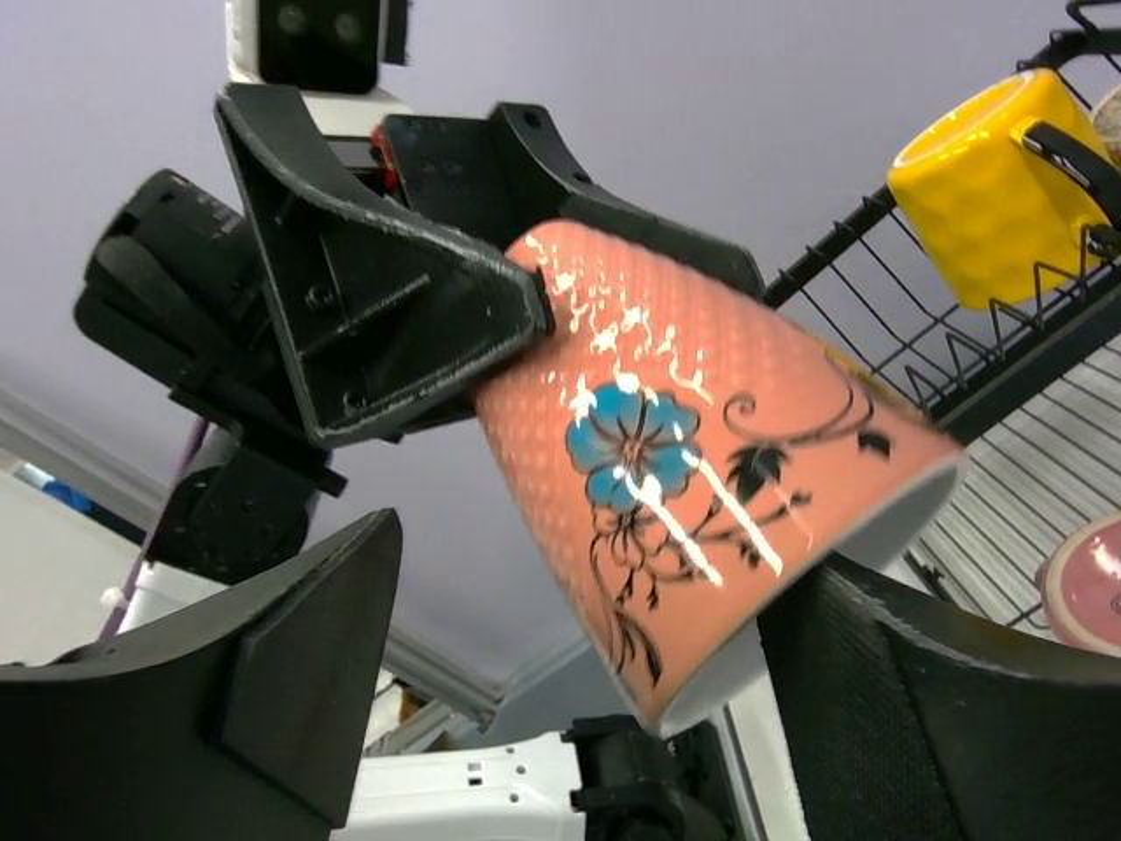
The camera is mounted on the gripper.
**How is the mug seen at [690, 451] positioned relative to the camera? Give its x, y, z in mm, where the axes are x right, y down, z forward.**
(18, 3, 109)

